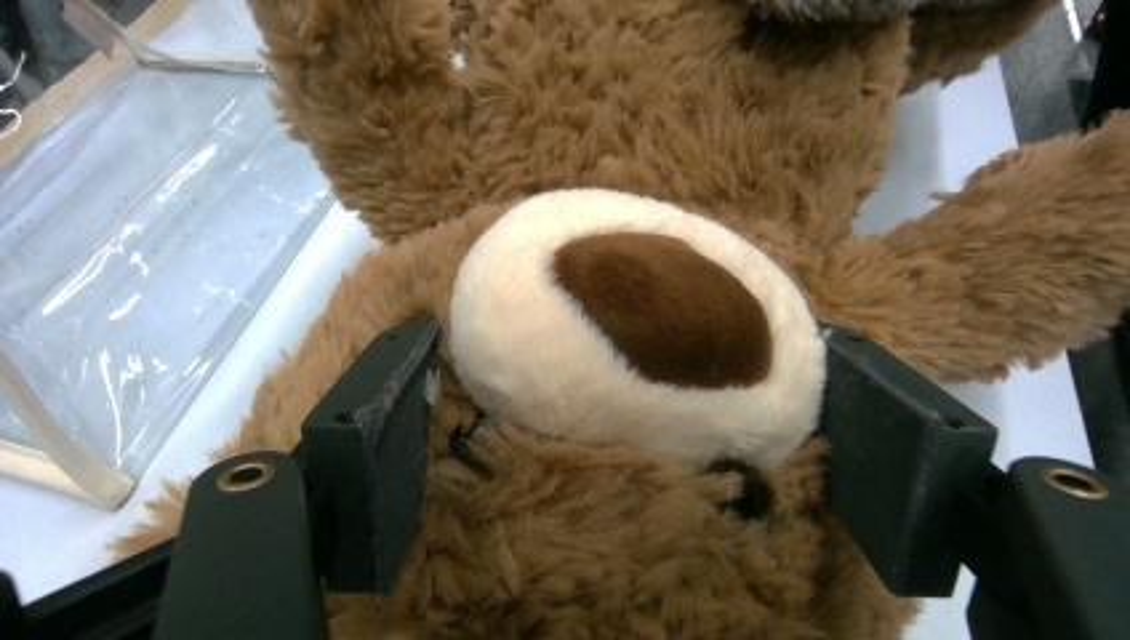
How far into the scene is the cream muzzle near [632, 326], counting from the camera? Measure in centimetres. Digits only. 8.6
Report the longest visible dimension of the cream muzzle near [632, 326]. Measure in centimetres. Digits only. 6.0
